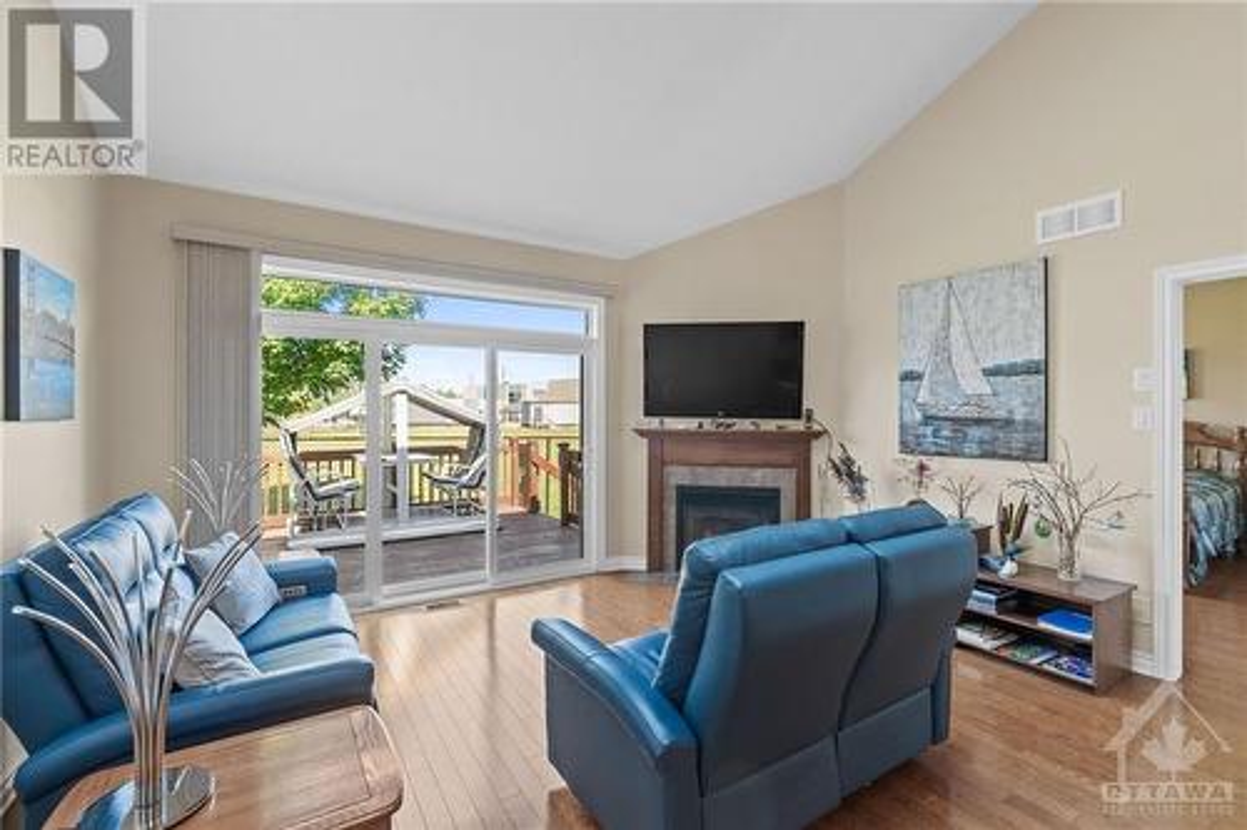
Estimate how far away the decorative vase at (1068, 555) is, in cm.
319.7
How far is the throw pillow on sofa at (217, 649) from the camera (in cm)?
177.8
